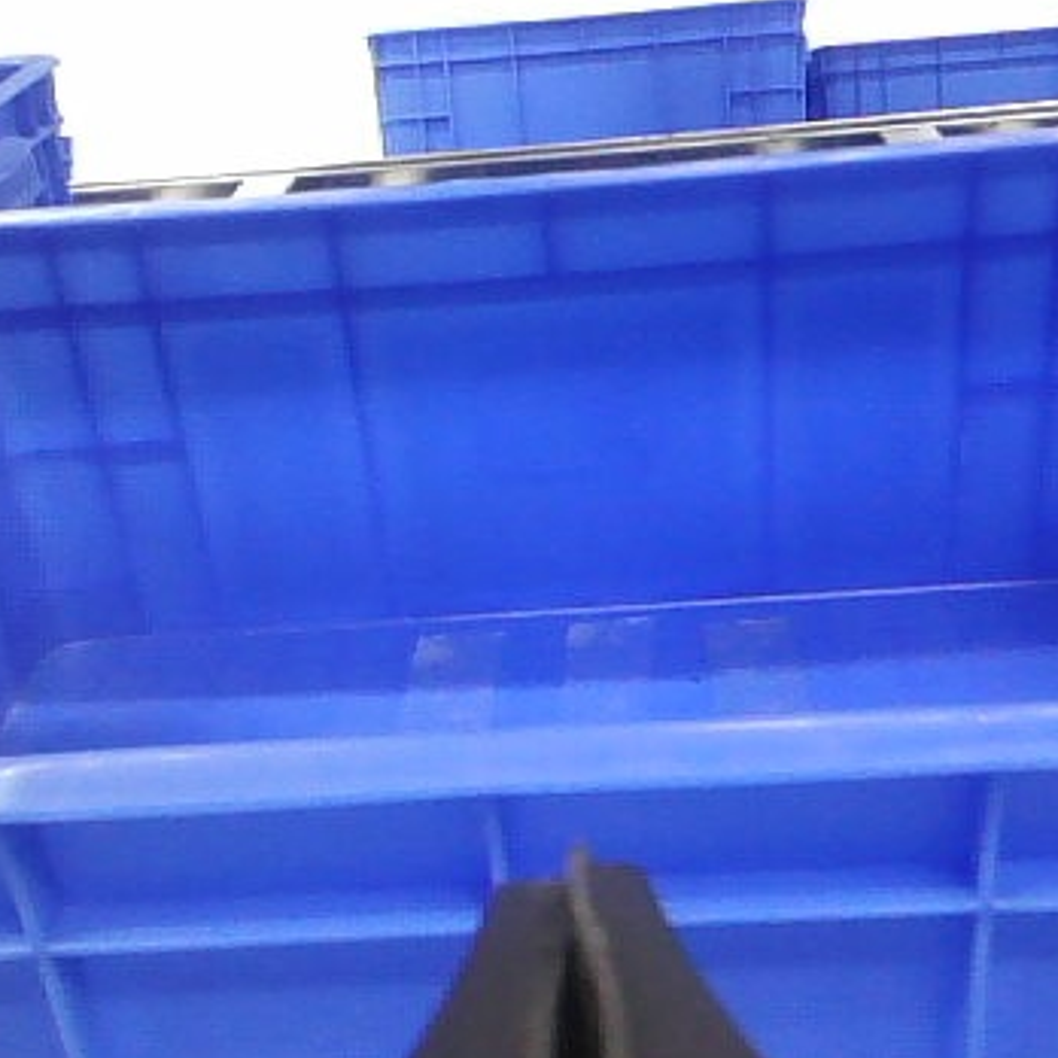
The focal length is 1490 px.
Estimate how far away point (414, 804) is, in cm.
19.8
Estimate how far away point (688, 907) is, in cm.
20.6
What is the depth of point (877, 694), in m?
0.48
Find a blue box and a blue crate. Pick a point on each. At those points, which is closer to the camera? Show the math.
Blue box: pixel (959, 71), depth ≈ 163.5 cm
Blue crate: pixel (667, 71), depth ≈ 139.1 cm
Depths: 139.1 < 163.5
Closer: blue crate
